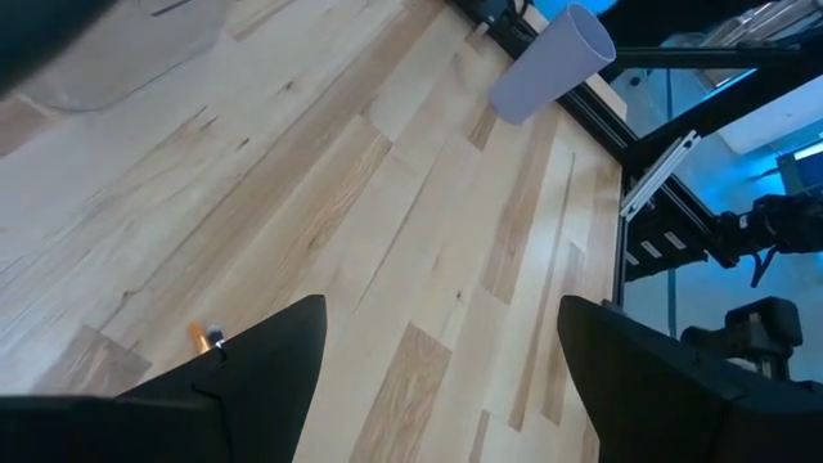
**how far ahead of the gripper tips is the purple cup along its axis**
37.7 centimetres

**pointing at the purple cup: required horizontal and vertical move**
right: 15.2 centimetres; up: 8.8 centimetres

